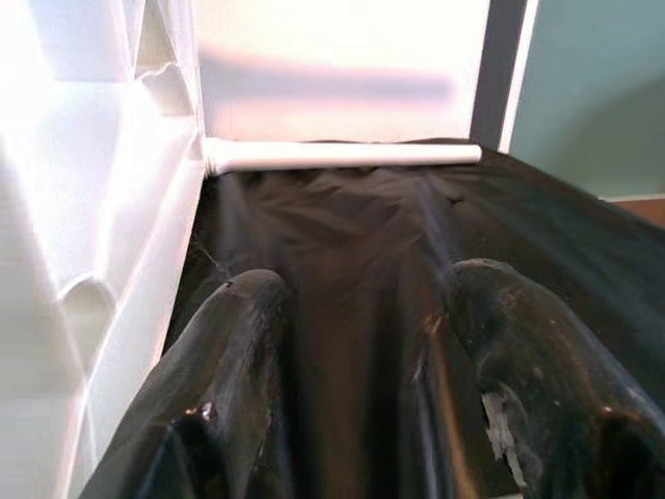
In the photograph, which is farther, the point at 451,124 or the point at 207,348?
the point at 451,124

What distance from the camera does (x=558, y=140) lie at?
0.812 meters

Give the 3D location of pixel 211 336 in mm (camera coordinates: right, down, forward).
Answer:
(-19, 15, 68)

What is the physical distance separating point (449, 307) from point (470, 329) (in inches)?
0.46

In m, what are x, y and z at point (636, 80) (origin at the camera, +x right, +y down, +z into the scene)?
(0.586, -0.315, 0.809)

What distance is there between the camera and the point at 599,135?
82.6 cm

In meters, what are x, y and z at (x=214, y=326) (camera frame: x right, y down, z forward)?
(-0.019, 0.014, 0.070)

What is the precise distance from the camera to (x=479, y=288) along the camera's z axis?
3.22 inches

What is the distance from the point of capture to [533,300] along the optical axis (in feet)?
0.234

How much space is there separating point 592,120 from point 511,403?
0.925 m

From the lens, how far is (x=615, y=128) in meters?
0.828

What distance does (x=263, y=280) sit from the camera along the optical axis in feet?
0.285

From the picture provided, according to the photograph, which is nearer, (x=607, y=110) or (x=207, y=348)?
(x=207, y=348)

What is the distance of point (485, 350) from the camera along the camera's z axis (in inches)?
3.04

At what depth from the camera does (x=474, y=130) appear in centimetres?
75.4

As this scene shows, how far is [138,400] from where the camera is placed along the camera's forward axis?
0.061 meters

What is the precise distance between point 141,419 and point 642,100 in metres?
1.038

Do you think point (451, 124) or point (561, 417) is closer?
point (561, 417)

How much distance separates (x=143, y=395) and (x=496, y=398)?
57 millimetres

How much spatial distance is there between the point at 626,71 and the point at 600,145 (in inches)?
5.49
